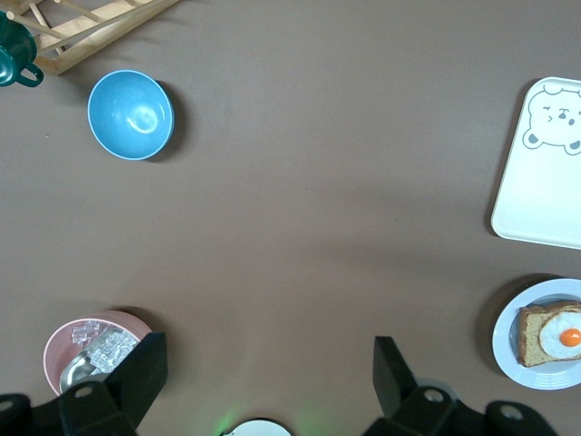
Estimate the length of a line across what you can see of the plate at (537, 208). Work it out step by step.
True span ≈ 26.5 cm
Opposite edges: (536, 83), (536, 242)
Apparent span = 242 - 83 = 159 px
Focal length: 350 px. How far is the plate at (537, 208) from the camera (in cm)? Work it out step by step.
Distance = focal length * true span / apparent span = 350 * 26.5 / 159 = 58.3 cm
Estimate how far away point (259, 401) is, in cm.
71.1
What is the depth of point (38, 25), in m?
0.46
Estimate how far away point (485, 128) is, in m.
0.58
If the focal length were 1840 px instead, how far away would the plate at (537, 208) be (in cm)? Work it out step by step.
Distance = focal length * true span / apparent span = 1840 * 26.5 / 159 = 306.7 cm
